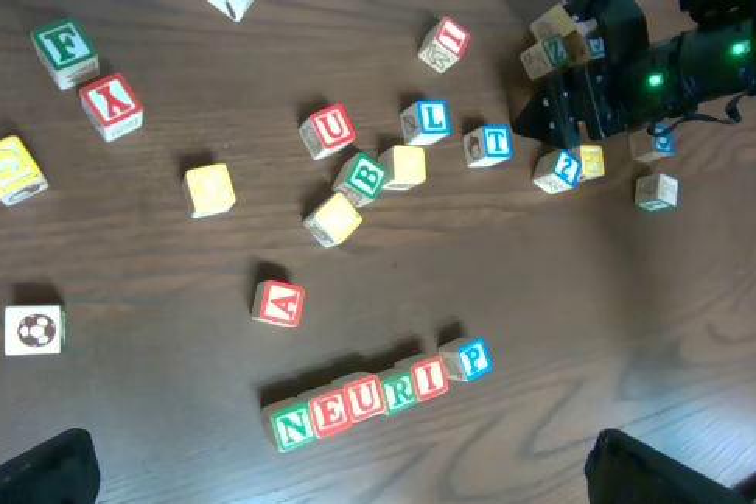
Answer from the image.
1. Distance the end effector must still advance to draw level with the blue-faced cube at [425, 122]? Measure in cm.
38 cm.
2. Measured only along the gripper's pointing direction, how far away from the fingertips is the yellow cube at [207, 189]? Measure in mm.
285 mm.
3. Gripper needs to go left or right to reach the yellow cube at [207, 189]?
Left.
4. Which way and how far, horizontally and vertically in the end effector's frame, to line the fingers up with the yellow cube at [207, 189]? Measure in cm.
Left 9 cm, down 3 cm.
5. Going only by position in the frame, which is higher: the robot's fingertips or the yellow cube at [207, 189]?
The yellow cube at [207, 189].
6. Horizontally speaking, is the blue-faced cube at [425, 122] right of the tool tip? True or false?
True.
